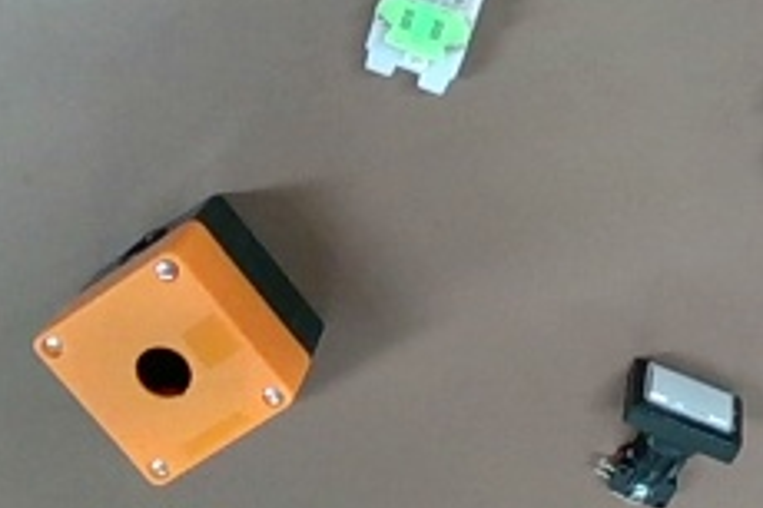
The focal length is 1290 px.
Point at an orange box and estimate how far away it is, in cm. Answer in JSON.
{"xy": [184, 350], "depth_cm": 48.7}
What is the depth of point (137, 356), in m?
0.49
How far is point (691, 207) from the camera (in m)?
0.54
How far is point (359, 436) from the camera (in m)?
0.57
